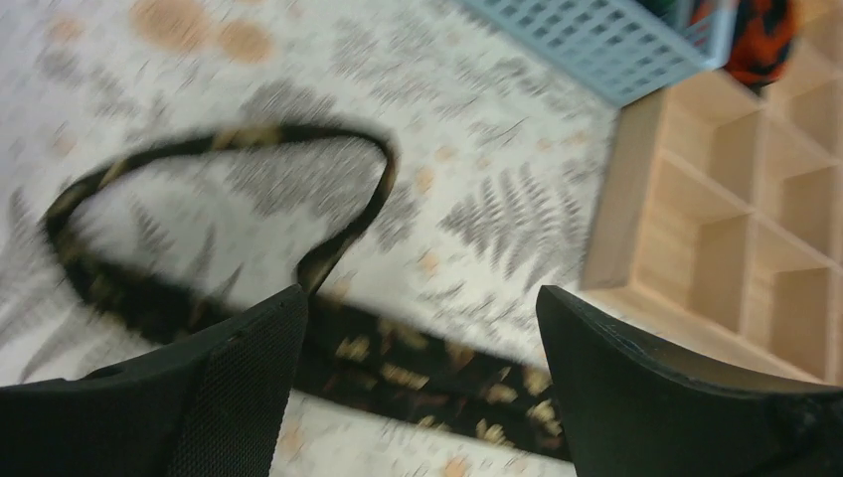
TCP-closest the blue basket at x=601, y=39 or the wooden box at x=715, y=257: the blue basket
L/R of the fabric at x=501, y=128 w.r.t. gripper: right
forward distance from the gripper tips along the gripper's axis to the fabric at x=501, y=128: 20 cm
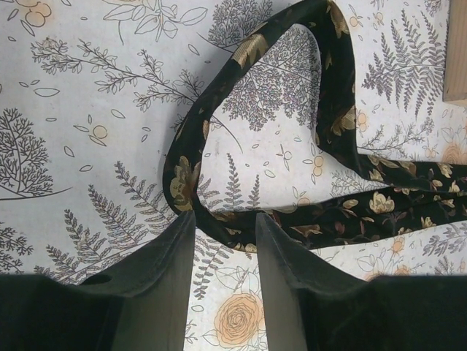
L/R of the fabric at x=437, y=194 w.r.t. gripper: right
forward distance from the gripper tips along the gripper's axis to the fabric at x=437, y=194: 11 cm
